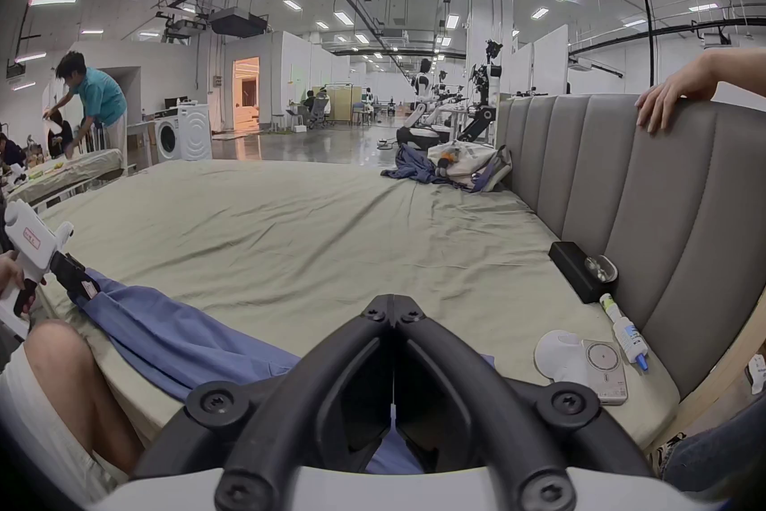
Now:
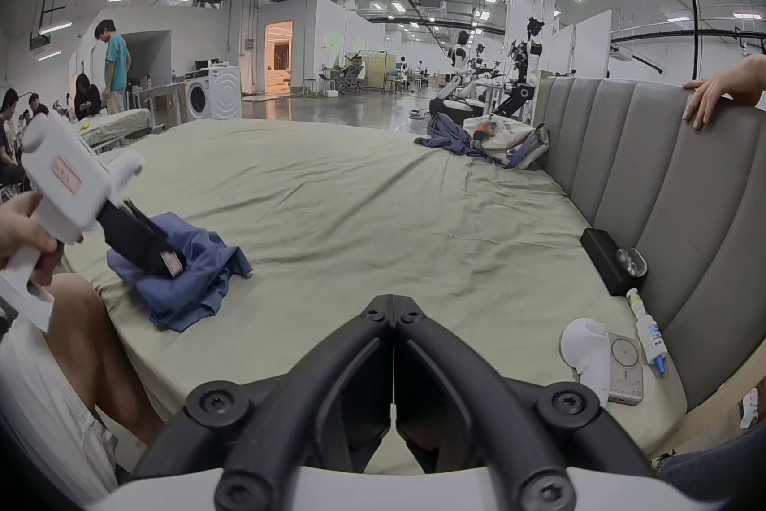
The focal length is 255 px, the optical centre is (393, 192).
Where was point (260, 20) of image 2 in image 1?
[227, 57]
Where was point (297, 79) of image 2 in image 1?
[265, 115]
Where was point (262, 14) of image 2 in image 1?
[229, 50]
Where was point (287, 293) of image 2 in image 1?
[264, 333]
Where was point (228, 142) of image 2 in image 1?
[199, 185]
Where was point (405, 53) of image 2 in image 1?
[370, 84]
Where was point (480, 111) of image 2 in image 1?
[446, 136]
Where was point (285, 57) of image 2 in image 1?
[253, 93]
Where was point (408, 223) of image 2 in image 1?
[376, 257]
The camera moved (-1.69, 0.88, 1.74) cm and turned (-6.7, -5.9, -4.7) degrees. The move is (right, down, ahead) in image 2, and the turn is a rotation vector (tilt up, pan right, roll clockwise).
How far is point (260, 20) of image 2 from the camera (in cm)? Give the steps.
In image 1: (227, 57)
Lens distortion: too large to triangulate
Depth by eye ≈ 613.4 cm
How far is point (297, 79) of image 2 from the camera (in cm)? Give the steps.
In image 1: (265, 115)
Lens distortion: too large to triangulate
Depth by eye ≈ 671.3 cm
